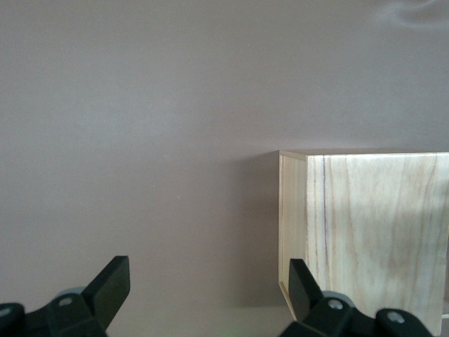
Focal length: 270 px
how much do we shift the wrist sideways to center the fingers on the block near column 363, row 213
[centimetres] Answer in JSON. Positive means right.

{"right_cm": 24.8}

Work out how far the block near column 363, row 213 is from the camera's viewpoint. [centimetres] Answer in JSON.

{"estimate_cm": 47.1}

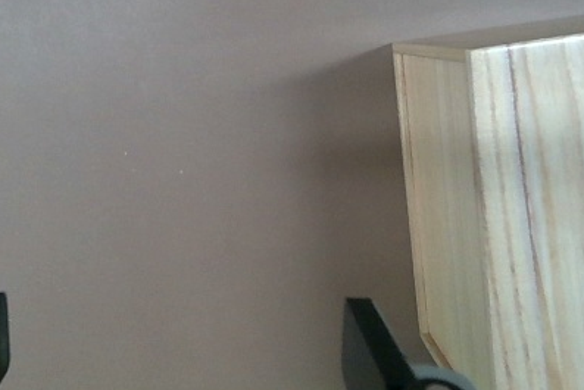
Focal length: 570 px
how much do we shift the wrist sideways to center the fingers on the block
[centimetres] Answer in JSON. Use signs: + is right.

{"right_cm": 25.0}

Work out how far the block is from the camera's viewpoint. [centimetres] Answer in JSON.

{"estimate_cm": 41.5}

